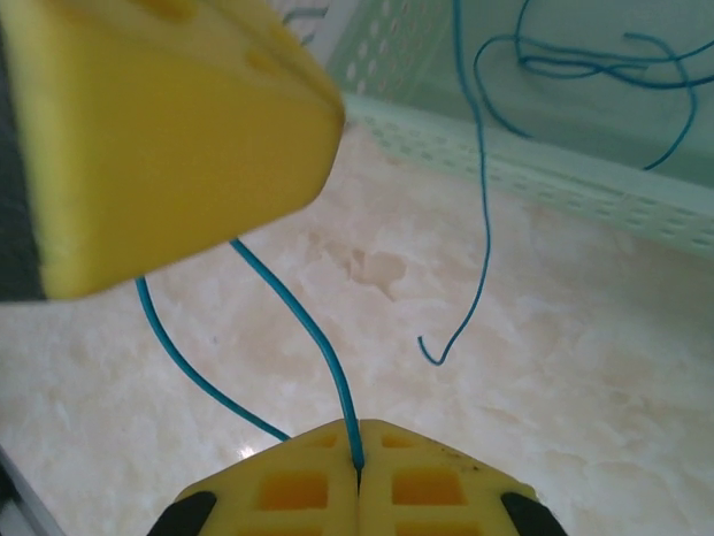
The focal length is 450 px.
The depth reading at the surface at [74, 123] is 4 cm.
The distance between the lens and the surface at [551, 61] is 29 cm.
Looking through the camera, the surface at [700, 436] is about 21 cm away.
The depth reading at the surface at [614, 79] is 27 cm.
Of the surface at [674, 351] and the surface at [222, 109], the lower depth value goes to the surface at [222, 109].
